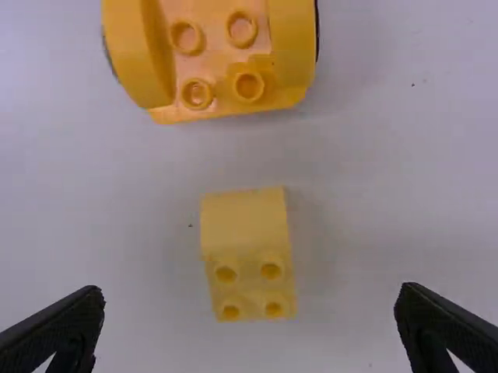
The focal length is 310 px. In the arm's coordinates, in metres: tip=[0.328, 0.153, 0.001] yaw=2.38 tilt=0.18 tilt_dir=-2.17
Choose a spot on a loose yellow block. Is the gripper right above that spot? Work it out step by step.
Loose yellow block: pixel (247, 252)
Where the gripper would land: (253, 274)
Error right in the picture ≈ -0.002 m
Error up in the picture ≈ 0.008 m
Picture right, in the arm's axes = (cos(yaw), sin(yaw)) = (cos(2.38), sin(2.38)) = (-0.724, 0.690)
Picture up, in the arm's axes = (-sin(yaw), cos(yaw)) = (-0.690, -0.724)
Move = error right × picture right + error up × picture up = -0.002 × (-0.724, 0.690) + 0.008 × (-0.690, -0.724) = (-0.004, -0.007) m
Target = tip + move = (0.328, 0.153) + (-0.004, -0.007) = (0.324, 0.146) m
Length of the move = √((-0.004)² + (-0.007)²) = 0.008 m
Lined up (within 0.02 m)? 0.008 < 0.02, so yes
